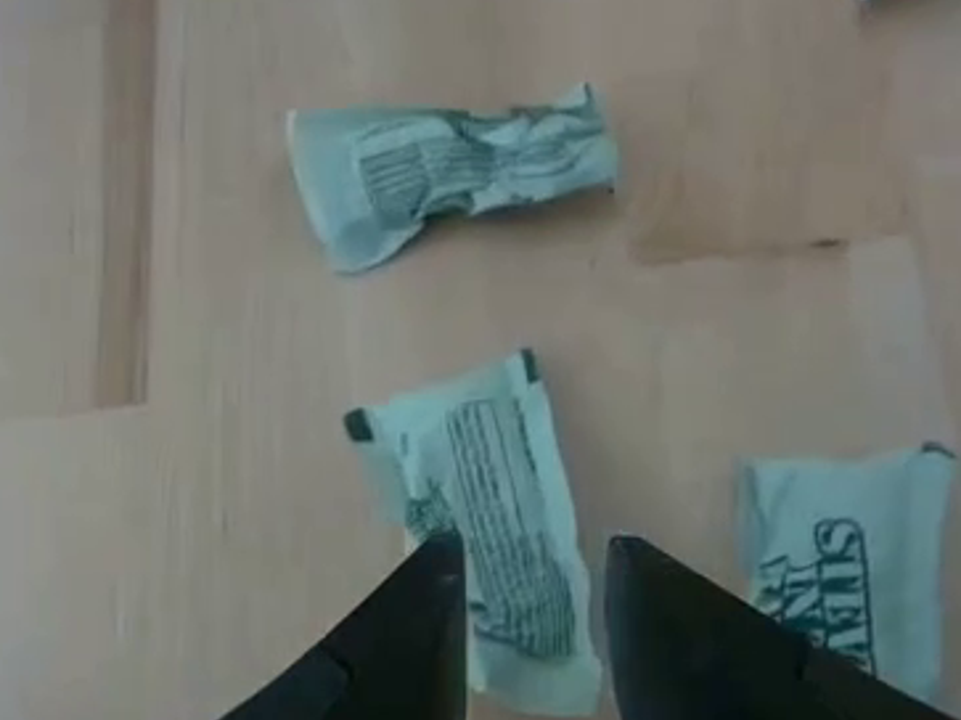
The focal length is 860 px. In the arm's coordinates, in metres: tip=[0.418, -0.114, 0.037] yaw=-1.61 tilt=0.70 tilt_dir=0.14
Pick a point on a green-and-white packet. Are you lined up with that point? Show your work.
Green-and-white packet: at (456, 443)
Where the gripper would land if lowered straight down: (546, 590)
Offset right in the image: about -0.014 m
Offset up in the image: about 0.023 m
Image right, in the arm's axes = (cos(yaw), sin(yaw)) = (cos(-1.61), sin(-1.61)) = (-0.039, -0.999)
Image up, in the arm's axes = (-sin(yaw), cos(yaw)) = (0.999, -0.039)
Move = offset right * image right + offset up * image up = -0.014 * (-0.039, -0.999) + 0.023 * (0.999, -0.039) = (0.024, 0.013) m
Target = tip + move = (0.418, -0.114) + (0.024, 0.013) = (0.442, -0.101) m
Length of the move = sqrt(0.024^2 + 0.013^2) = 0.027 m
Lined up (within 0.02 m)? 0.027 >= 0.02, so no
